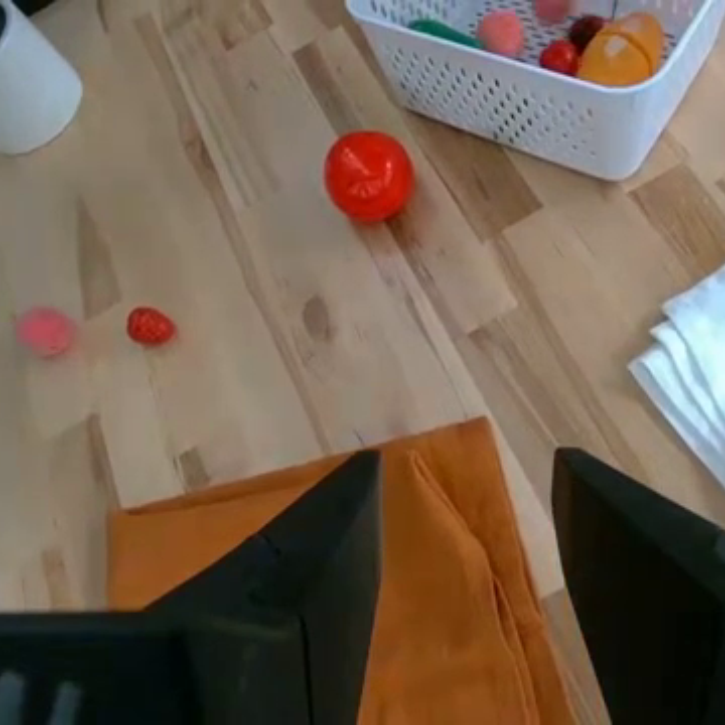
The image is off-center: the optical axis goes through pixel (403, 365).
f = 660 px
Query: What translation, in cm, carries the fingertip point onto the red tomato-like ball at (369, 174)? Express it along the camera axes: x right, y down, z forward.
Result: (-3.8, -13.1, 27.9)
